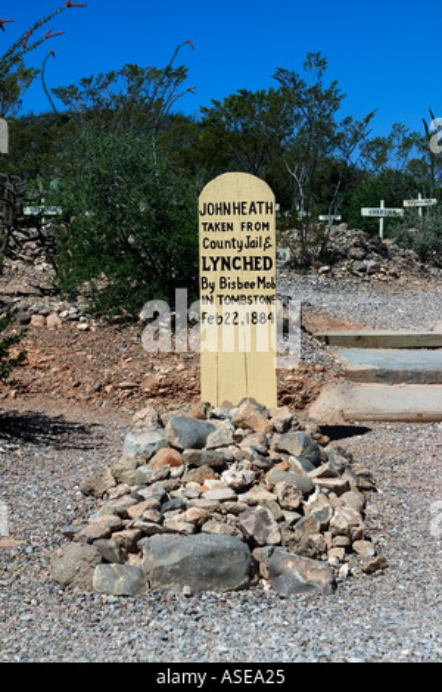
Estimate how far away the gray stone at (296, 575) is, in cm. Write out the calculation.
Opposite edges: (266, 566), (334, 587)
Physical size ~ 33.1 cm
Size in the image = sqrt((334 - 266)**2 + (587 - 566)**2) = 71 px
Focal length ~ 860 px
Depth = focal length * physical size / size in the image = 860 * 33.1 / 71 = 400.9 cm
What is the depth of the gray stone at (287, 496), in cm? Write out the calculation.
Opposite edges: (276, 496), (302, 496)
Physical size ~ 13.9 cm
Size in the image = 302 - 276 = 26 px
Depth = focal length * physical size / size in the image = 860 * 13.9 / 26 = 459.8 cm
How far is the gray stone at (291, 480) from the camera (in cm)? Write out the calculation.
Opposite edges: (266, 474), (314, 487)
Physical size ~ 27.1 cm
Size in the image = sqrt((314 - 266)**2 + (487 - 474)**2) = 50 px
Depth = focal length * physical size / size in the image = 860 * 27.1 / 50 = 466.1 cm
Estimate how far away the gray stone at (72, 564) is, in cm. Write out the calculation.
Opposite edges: (50, 562), (100, 562)
Physical size ~ 23.6 cm
Size in the image = 100 - 50 = 50 px
Depth = focal length * physical size / size in the image = 860 * 23.6 / 50 = 405.9 cm
